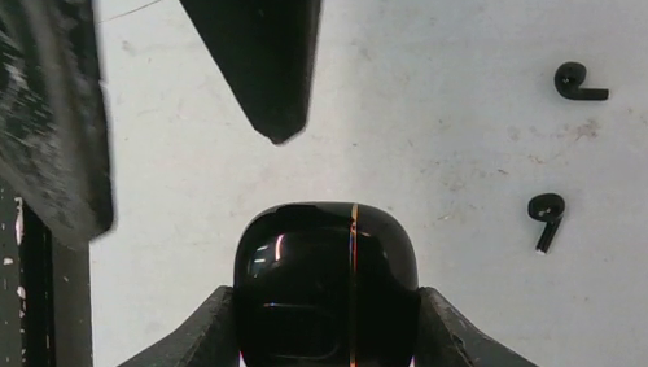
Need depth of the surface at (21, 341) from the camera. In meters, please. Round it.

0.29

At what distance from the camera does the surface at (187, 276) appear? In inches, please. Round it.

11

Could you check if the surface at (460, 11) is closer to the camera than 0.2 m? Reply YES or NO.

NO

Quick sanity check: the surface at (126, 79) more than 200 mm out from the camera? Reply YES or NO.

YES

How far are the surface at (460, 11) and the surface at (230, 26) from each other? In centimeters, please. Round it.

20

